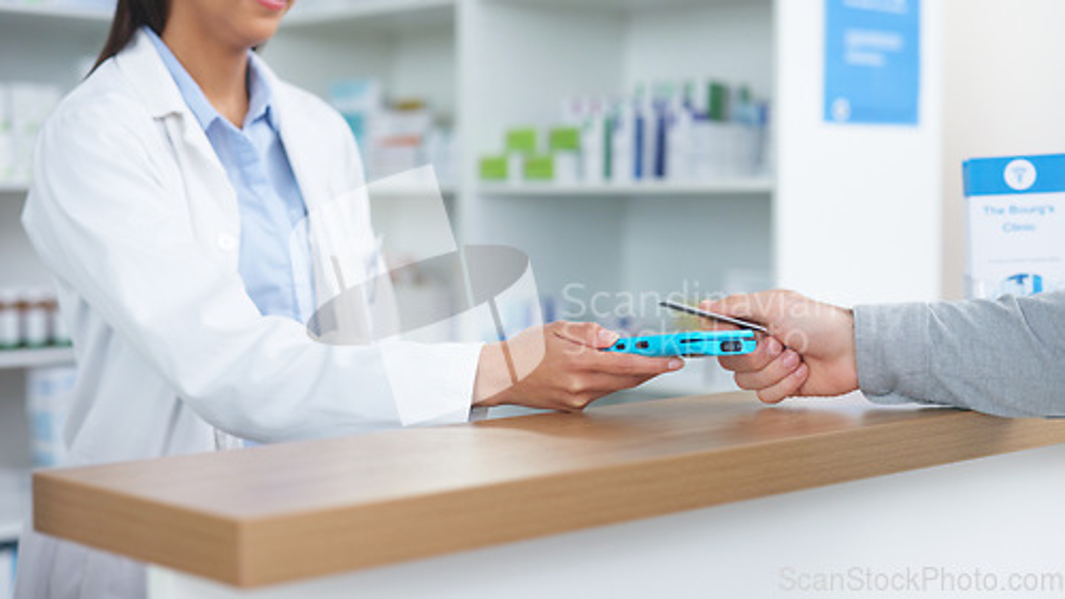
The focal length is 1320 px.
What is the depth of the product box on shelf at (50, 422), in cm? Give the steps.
Edges: (51, 366), (47, 466)
Real size ≈ 26.3 cm
Size in the image = √((51 - 47)² + (466 - 366)²) = 100 px
Distance = focal length × real size / size in the image = 1320 × 26.3 / 100 = 347.2 cm
